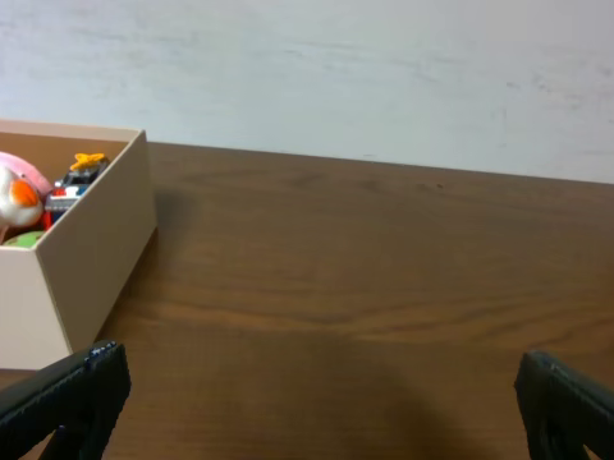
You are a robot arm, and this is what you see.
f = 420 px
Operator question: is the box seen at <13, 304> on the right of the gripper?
No
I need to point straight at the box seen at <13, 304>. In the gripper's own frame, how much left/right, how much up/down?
Left 18.0cm, then down 7.0cm
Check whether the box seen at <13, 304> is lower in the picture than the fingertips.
No
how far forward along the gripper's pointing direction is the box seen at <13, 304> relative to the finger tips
About 12.8cm
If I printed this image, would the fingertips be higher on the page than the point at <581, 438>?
Yes
